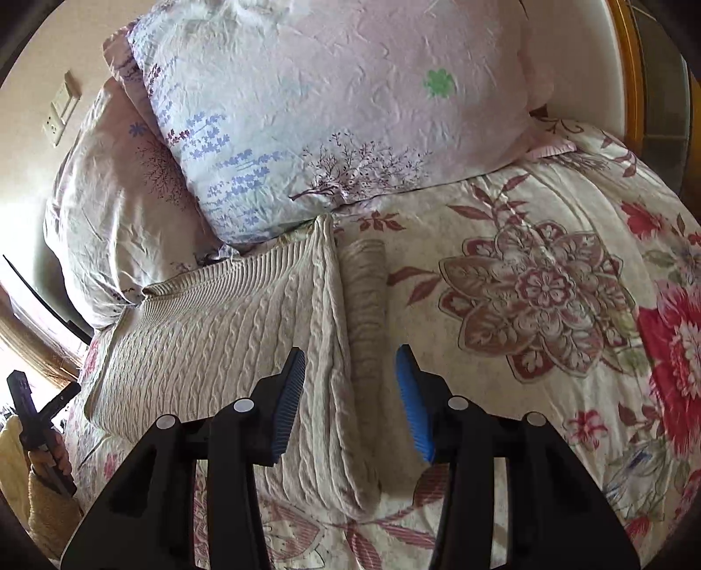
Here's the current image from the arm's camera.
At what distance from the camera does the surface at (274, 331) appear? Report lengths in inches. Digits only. 7.6
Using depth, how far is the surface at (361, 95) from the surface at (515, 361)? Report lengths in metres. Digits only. 0.207
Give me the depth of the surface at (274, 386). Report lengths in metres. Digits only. 0.088
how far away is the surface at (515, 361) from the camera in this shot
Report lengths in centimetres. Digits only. 12.9
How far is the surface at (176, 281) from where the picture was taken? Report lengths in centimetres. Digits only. 32.5
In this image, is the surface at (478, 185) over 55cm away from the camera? no
